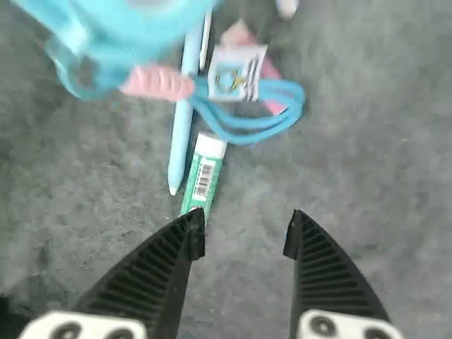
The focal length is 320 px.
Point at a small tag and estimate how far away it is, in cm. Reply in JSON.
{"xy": [232, 73], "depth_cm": 20.8}
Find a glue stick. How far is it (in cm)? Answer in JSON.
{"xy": [200, 176], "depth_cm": 22.6}
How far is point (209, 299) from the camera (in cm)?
25.1
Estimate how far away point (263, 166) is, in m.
0.229
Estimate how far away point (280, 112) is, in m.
0.221
